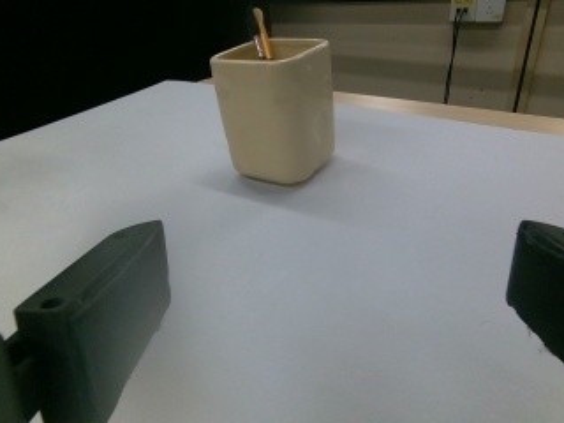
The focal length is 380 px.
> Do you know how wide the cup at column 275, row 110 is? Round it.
9 cm
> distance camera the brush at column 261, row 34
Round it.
35 cm
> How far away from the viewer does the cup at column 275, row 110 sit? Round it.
30 cm
